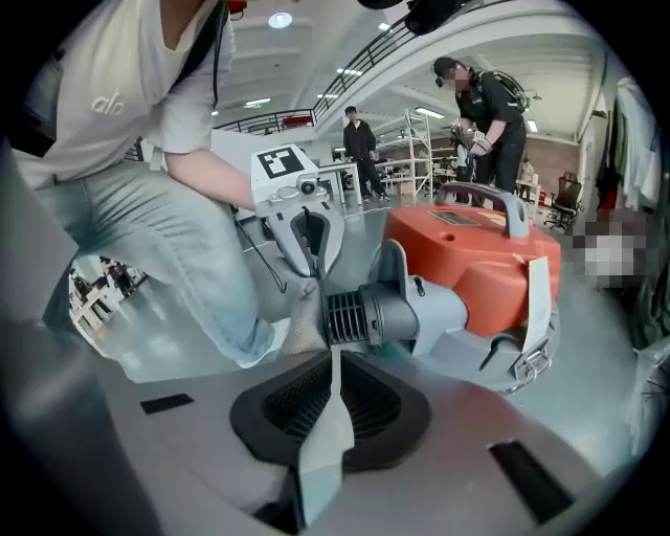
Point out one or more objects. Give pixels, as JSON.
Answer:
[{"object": "bag", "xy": [305, 322]}, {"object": "inlet", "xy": [366, 315]}]

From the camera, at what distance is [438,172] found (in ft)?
10.020

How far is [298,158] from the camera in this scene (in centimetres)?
18.1

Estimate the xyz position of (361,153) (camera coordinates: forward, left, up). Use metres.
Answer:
(2.299, -0.457, 2.018)

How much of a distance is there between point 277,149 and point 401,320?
10.25 inches

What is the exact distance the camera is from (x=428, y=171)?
2.763 m

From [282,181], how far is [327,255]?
4.48 inches

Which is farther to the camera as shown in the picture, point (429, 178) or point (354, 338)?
point (429, 178)

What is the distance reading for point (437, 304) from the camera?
12.6 centimetres

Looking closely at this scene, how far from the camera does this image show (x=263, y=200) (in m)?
0.185

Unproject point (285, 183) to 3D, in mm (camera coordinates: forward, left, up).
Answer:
(178, 62, 111)

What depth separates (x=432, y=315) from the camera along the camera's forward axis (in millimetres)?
124

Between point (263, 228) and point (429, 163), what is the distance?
390.8cm

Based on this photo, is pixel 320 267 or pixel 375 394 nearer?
pixel 375 394

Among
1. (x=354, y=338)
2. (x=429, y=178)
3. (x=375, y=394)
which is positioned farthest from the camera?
(x=429, y=178)

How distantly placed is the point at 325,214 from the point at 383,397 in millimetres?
180

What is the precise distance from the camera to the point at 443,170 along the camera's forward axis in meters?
3.033

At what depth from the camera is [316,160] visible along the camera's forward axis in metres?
2.461
